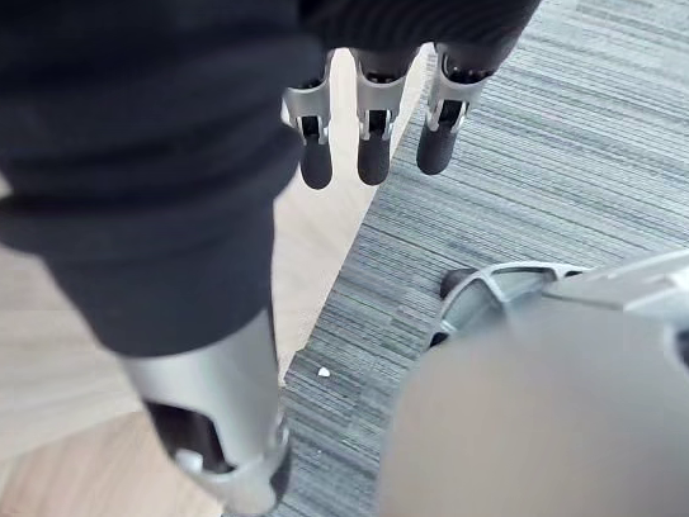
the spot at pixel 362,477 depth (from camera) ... 56.2 cm
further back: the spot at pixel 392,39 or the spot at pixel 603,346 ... The spot at pixel 603,346
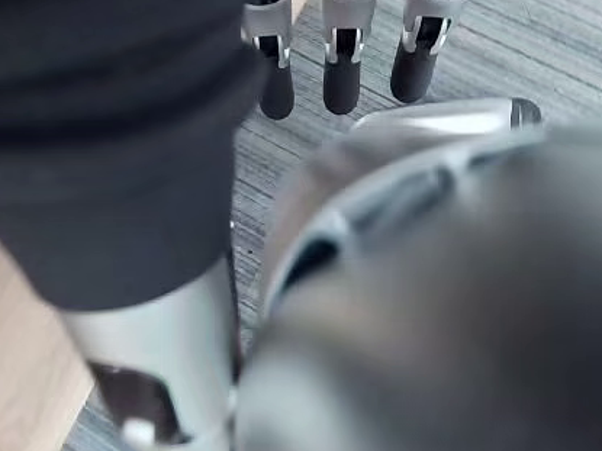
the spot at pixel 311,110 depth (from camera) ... 56.0 cm
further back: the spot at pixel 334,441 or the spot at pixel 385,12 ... The spot at pixel 385,12
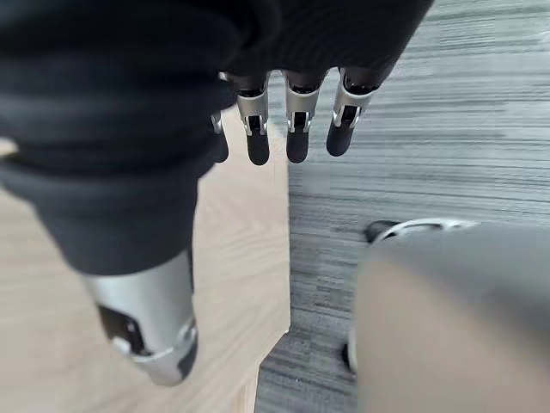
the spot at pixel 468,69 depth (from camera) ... 53.4 cm
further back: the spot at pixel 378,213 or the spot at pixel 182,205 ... The spot at pixel 378,213
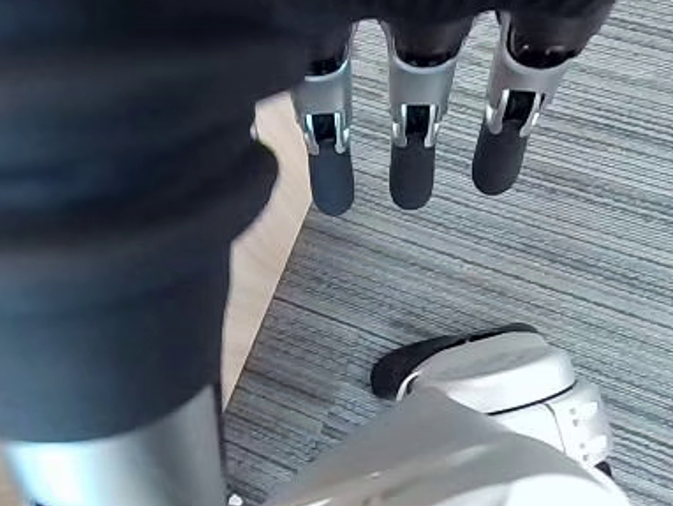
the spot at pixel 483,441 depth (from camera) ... 11.2 cm
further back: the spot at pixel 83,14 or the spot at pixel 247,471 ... The spot at pixel 247,471
